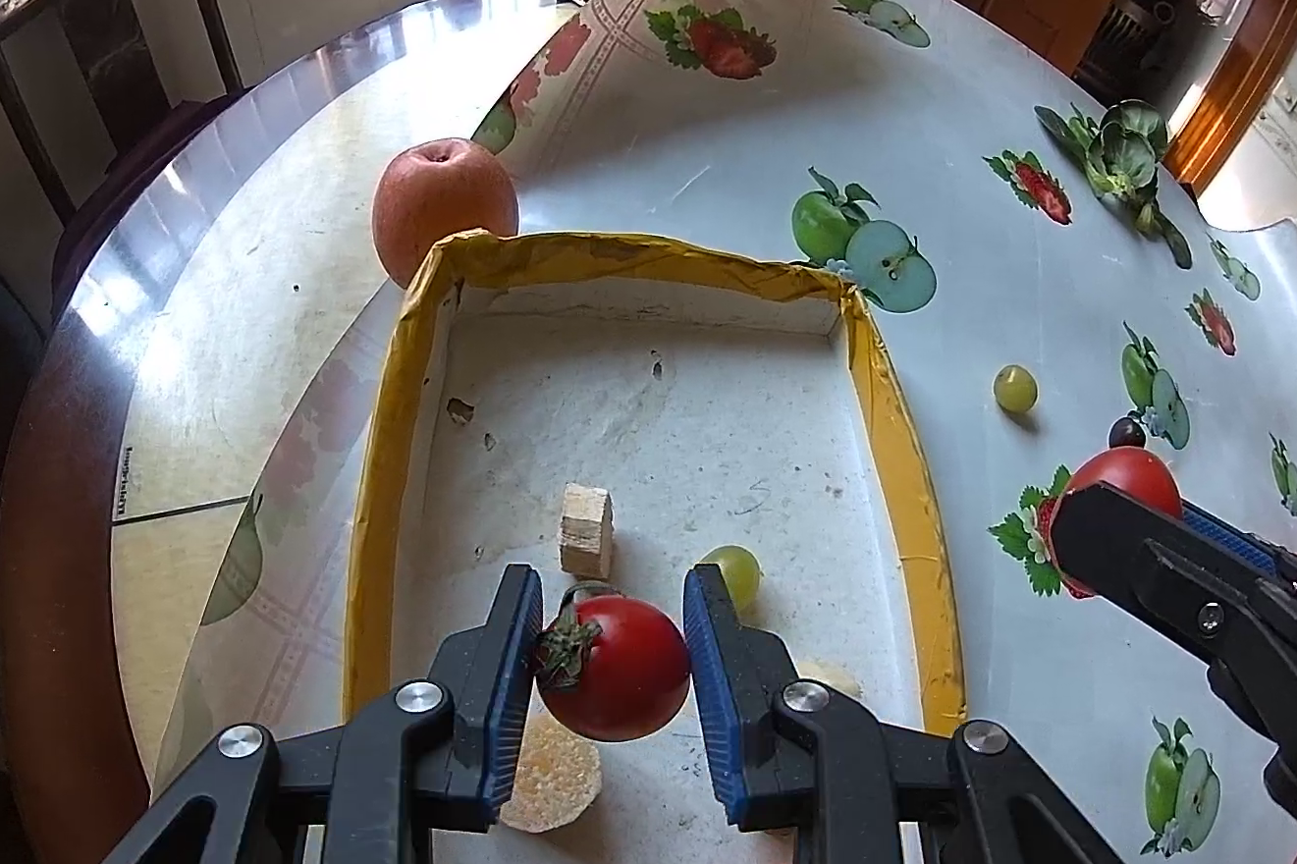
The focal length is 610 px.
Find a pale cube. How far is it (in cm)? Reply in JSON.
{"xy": [587, 531], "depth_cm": 19.2}
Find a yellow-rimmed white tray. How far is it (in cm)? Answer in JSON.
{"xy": [896, 410], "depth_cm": 22.1}
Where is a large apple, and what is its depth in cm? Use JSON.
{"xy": [445, 204], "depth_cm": 23.2}
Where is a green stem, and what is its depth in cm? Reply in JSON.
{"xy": [567, 650], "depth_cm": 10.2}
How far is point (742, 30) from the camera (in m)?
0.349
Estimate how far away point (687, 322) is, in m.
0.271
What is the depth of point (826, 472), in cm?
24.3
